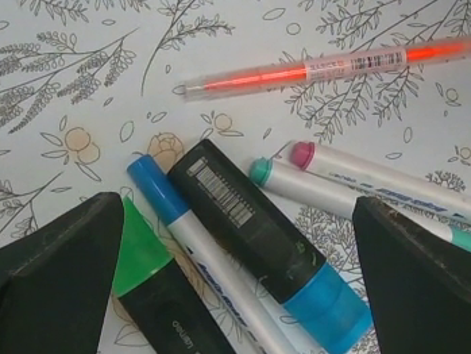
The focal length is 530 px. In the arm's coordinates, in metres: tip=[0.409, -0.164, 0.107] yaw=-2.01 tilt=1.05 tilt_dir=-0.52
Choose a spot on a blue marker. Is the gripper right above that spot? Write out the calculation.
Blue marker: pixel (212, 260)
Going straight down, the gripper lands at: (215, 215)
Offset right in the image ≈ -0.001 m
Offset up in the image ≈ -0.018 m
Image right, in the arm's axes = (cos(yaw), sin(yaw)) = (cos(-2.01), sin(-2.01)) = (-0.425, -0.905)
Image up, in the arm's axes = (-sin(yaw), cos(yaw)) = (0.905, -0.425)
Move = offset right * image right + offset up * image up = -0.001 * (-0.425, -0.905) + (-0.018) * (0.905, -0.425) = (-0.016, 0.009) m
Goal = tip + move = (0.409, -0.164) + (-0.016, 0.009) = (0.393, -0.155) m
Distance to move = sqrt((-0.016)^2 + 0.009^2) = 0.018 m
Lined up (within 0.02 m)? 0.018 < 0.02, so yes
